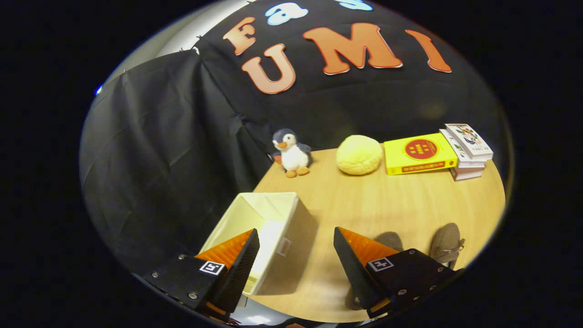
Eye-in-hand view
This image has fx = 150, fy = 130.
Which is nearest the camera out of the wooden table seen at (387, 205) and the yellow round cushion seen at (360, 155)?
The wooden table.
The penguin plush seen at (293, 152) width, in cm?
Around 12.8 centimetres.
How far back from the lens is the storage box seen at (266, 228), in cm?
Around 45.3 centimetres.
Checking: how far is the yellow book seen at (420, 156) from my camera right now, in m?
Around 0.371 metres.
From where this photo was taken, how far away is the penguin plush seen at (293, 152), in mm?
Around 623 millimetres.
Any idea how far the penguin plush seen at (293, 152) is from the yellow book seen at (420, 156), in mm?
Around 498 millimetres.
